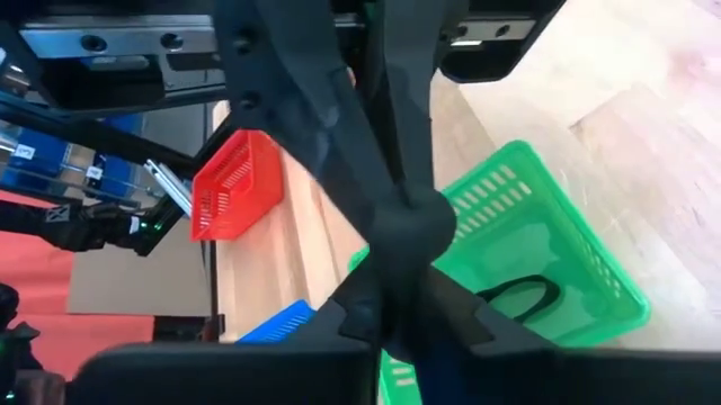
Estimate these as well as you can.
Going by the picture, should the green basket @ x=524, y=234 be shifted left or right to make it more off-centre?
Right
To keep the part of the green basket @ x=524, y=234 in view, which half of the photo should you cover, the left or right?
Left
